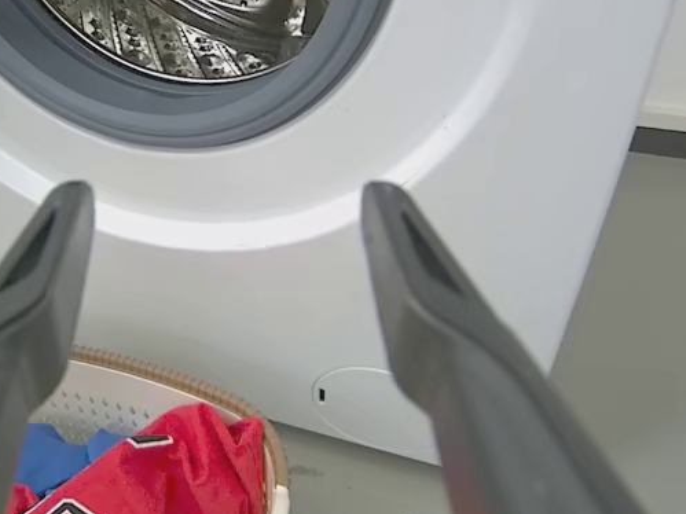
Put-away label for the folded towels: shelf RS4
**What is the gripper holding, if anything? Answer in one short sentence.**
The gripper is open and holding nothing.

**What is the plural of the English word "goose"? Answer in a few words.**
Geese

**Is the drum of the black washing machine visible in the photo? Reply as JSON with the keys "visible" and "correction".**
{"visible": true, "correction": "The washing machine is white, not black."}

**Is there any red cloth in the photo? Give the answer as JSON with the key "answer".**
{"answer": "yes"}

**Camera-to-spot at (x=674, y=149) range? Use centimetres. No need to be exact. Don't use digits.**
One hundred three centimetres.

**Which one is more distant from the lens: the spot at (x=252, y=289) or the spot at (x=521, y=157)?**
The spot at (x=252, y=289).

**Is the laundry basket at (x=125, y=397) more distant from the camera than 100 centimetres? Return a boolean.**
False

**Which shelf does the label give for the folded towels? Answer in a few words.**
Shelf RS4

